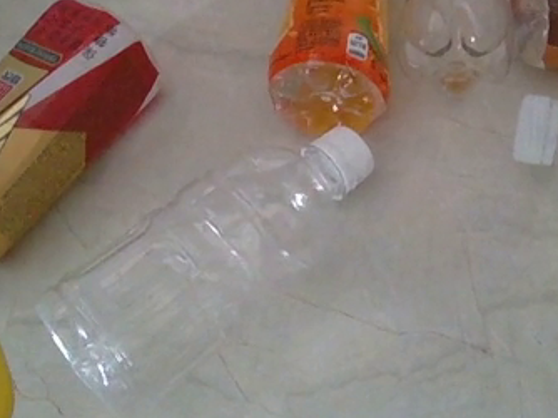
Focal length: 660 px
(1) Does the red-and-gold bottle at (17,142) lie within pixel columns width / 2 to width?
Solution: No
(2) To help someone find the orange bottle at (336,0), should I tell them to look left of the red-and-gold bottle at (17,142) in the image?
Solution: No
